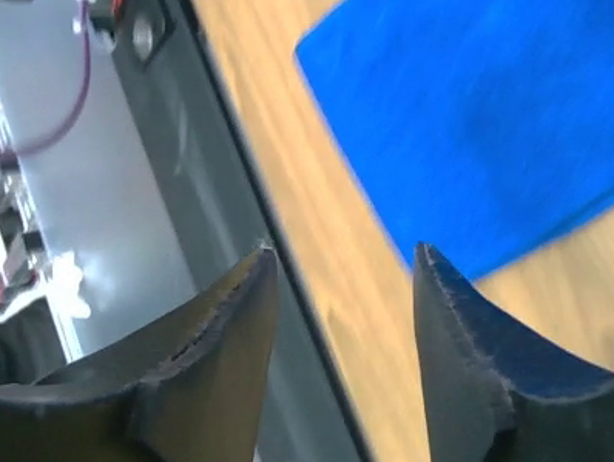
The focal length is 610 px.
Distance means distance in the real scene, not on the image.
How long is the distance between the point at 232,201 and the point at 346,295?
0.123m

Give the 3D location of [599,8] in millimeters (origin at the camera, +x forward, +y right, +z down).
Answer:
(200, 103, -78)

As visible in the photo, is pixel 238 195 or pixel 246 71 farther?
pixel 238 195

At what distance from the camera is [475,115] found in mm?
255

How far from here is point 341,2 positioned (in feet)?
0.983

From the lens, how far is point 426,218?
291 millimetres

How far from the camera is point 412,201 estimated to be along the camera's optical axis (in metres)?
0.295

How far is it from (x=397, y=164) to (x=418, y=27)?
6.7cm

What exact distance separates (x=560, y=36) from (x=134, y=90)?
391 millimetres

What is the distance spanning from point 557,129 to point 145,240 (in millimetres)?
427

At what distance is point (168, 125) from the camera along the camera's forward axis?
48.5 centimetres

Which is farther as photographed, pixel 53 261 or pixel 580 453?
pixel 53 261

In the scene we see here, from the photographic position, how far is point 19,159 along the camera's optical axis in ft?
2.770

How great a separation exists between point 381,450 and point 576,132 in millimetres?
233

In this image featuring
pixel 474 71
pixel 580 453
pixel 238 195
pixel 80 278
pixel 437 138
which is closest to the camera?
pixel 580 453

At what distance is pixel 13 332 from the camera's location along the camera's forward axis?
44.28 inches

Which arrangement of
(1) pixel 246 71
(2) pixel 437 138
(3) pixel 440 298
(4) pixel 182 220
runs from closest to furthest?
(3) pixel 440 298
(2) pixel 437 138
(1) pixel 246 71
(4) pixel 182 220

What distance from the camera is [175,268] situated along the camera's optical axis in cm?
53.9

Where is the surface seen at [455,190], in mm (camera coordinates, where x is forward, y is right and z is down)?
(273, 68, -18)

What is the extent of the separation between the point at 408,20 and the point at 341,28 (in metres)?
0.042

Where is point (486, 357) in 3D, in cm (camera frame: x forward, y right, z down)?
(8.0, 2.4, 1.7)

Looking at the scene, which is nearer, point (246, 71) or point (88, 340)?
point (246, 71)

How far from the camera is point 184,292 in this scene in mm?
537
